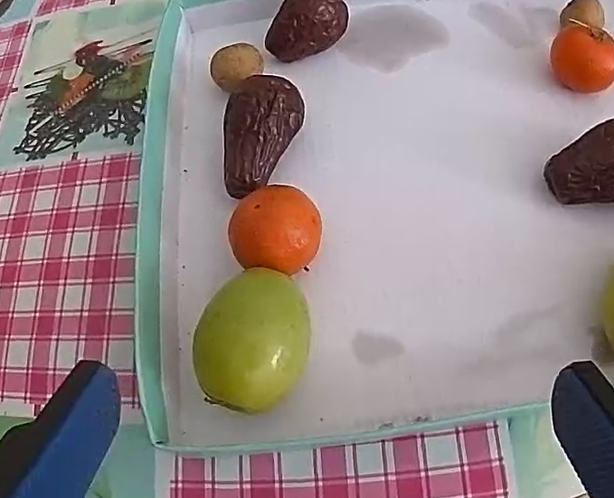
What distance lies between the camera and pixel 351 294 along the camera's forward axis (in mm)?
214

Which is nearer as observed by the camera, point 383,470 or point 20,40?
point 383,470

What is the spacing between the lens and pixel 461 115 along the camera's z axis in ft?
0.804

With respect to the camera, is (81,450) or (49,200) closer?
(81,450)

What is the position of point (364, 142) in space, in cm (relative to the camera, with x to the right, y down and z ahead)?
(2.6, -4.8, 24.4)

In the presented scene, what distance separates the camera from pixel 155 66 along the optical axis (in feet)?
0.805

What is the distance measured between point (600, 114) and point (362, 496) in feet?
0.670

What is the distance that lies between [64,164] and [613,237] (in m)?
0.262

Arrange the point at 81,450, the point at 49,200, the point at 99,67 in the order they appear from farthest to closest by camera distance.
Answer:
the point at 99,67 → the point at 49,200 → the point at 81,450

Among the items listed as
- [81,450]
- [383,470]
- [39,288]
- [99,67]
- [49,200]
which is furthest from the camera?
[99,67]

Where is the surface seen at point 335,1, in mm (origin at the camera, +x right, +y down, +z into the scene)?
(13, -120, 251)

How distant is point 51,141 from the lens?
0.893 ft

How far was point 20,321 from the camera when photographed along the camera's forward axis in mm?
227

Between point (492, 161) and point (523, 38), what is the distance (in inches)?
3.35

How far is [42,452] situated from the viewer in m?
0.079

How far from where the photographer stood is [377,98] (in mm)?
254

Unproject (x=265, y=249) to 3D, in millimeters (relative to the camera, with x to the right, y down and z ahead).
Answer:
(-15, 0, 198)

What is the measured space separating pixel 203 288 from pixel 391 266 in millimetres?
75

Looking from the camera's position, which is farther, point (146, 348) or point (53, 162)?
point (53, 162)

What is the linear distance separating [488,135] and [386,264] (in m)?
0.080

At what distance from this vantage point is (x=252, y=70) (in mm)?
249

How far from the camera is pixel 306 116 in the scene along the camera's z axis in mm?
254

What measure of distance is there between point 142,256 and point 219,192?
5.2 centimetres
